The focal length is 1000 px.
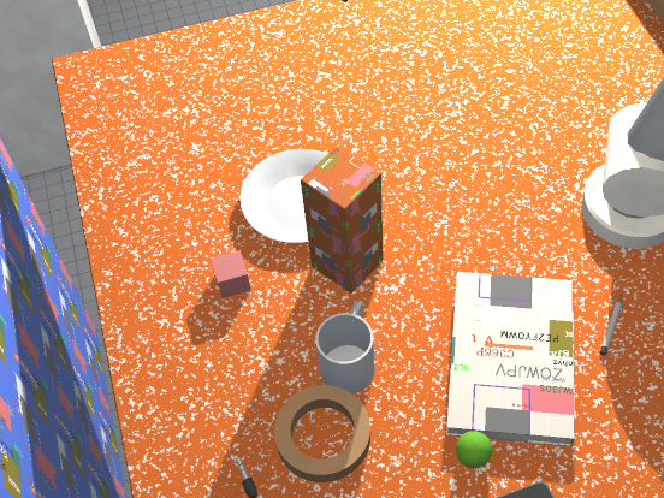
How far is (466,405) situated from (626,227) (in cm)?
33.6

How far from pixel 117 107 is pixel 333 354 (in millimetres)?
548

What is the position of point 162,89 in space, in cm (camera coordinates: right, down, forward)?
(-26.2, -24.7, 154.8)

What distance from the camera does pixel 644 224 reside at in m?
1.318

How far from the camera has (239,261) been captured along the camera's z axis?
131.4 cm

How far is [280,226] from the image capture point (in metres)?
1.383

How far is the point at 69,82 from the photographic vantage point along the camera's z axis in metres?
1.567

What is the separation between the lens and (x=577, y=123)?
1466 mm

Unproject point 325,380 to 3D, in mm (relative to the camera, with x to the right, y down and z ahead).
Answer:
(-8, 163, 1241)

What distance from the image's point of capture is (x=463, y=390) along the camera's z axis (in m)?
1.212

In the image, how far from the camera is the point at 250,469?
1.196m

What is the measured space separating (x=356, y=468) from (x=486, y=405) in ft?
0.565

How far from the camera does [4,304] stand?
1.402 m

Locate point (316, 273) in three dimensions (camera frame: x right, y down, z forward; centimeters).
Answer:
(-2.0, 3.3, 134.4)

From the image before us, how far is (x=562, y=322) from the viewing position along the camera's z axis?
4.121 feet

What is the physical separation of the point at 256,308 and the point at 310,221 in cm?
14.9
